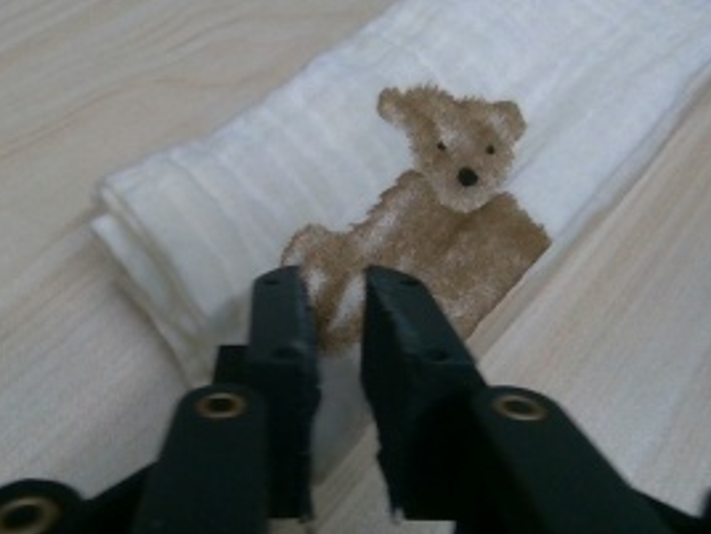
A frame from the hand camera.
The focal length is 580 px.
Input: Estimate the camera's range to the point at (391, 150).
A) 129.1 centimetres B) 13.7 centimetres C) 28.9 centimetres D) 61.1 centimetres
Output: B
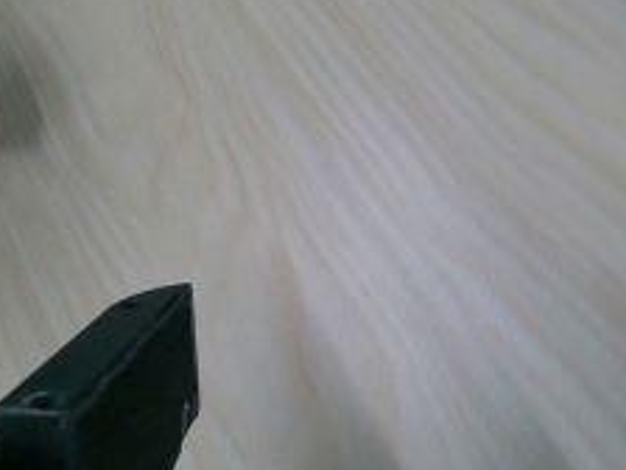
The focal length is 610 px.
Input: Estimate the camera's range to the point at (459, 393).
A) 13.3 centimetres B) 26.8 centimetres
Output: A
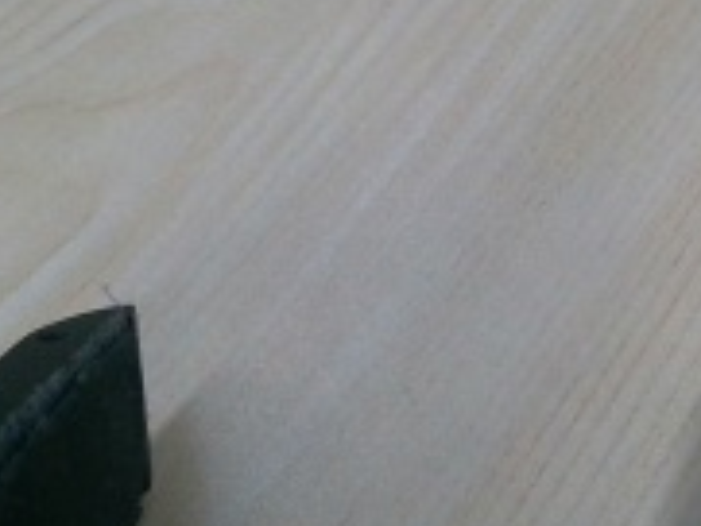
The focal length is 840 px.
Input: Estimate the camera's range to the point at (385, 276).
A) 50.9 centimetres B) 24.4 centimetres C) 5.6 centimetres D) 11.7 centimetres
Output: D
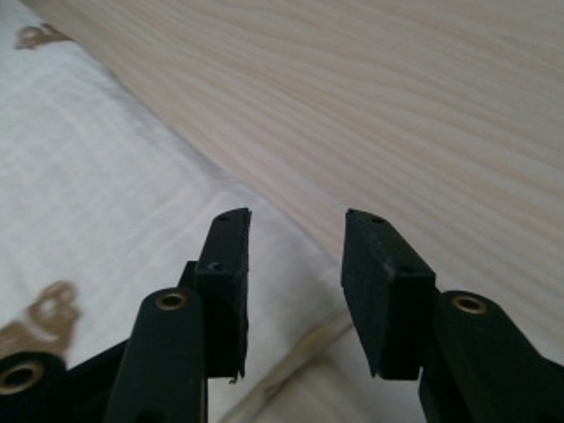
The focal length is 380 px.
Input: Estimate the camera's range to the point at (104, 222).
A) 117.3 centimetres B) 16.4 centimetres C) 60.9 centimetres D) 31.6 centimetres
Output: B
